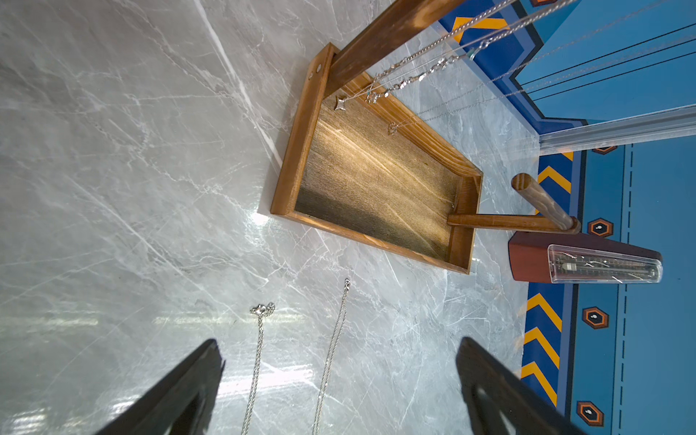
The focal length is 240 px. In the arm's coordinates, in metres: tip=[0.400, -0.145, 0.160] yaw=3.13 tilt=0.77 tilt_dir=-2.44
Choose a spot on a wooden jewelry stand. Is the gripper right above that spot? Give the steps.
Wooden jewelry stand: at (378, 187)
Where the gripper would land: (242, 277)
Gap right in the image ≈ 0.156 m
Gap up in the image ≈ 0.080 m
Image right, in the arm's axes = (cos(yaw), sin(yaw)) = (cos(3.13), sin(3.13)) = (-1.000, 0.012)
Image up, in the arm's axes = (-sin(yaw), cos(yaw)) = (-0.012, -1.000)
Move = gap right * image right + gap up * image up = 0.156 * (-1.000, 0.012) + 0.080 * (-0.012, -1.000) = (-0.157, -0.078) m
Goal = tip + move = (0.400, -0.145) + (-0.157, -0.078) = (0.243, -0.223) m
Distance to move = sqrt((-0.157)^2 + (-0.078)^2) = 0.175 m
Lined up (within 0.02 m)? 0.175 >= 0.02, so no
